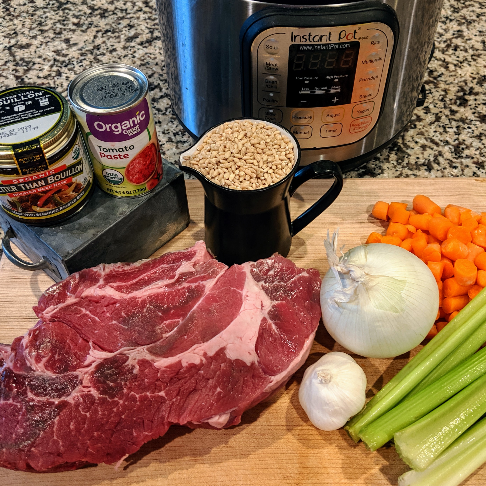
would the instant pot control panel be more than 20cm across
Yes or no?
Answer:
no
Give me the width of the black ceramic measuring cup, please. In cm, please. Reply in plain English.
Answer:
The breadth of the black ceramic measuring cup is about 10.5cm.
Would you mind estimating how wide the tomato paste can @ (118,128) is (cm)? Reply in plain English.
Answer:
To grasp the tomato paste can @ (118,128), the gripper must open about 4.8cm.
Camera-to-tomato paste can @ (118,128) range (cm)? Reply in plain English.
Answer:
The picture puts the tomato paste can @ (118,128) at a depth of 50.1cm.
Figure out the length of the can lid @ (108,89). In cm, please. Reply in plain English.
Answer:
Lengthwise, the can lid @ (108,89) comes in at around 5.4cm.
From this photo, how wide is the white onion (cm)? Reply in plain English.
Answer:
The physical width of the white onion comes out to 8.1cm.
What is the depth value of the celery stalk @ (454,334) (cm)? Reply in plain English.
Answer:
The celery stalk @ (454,334) appears at a camera distance of 52.2cm.
